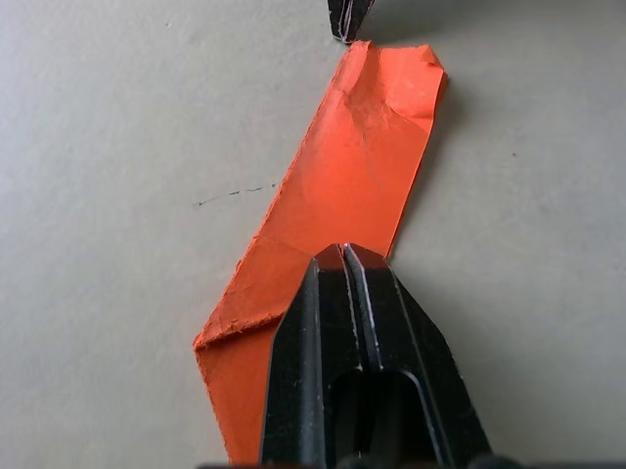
Query: How far does the camera sit from the orange paper airplane at x=338, y=199, in cm? Answer in JSON.
Result: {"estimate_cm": 11.1}
Query: Does the camera see the surface at x=223, y=392 from a shorter distance than the surface at x=503, y=180? Answer in JSON.
Result: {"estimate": true}
Query: How long would a straight line from the surface at x=25, y=305 to the orange paper airplane at x=338, y=199 be, in cm? Answer in JSON.
Result: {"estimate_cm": 9.4}
Query: Given 7 cm, is the surface at x=25, y=305 nearer the camera than that? Answer in JSON.
Result: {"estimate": false}
Query: Distance of the surface at x=493, y=111 relative to the surface at x=223, y=392, in cm? Answer in JSON.
Result: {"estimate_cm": 11.4}
Query: How far does the camera sit from the surface at x=561, y=210, in cm? Answer in JSON.
Result: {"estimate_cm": 10.7}
Query: Determine whether the surface at x=479, y=117 is located at a distance greater than 9 cm from the camera. Answer in JSON.
Result: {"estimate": true}
Query: i need the depth for the surface at x=493, y=111
Report lengths in cm. Answer in JSON.
Result: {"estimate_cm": 12.2}
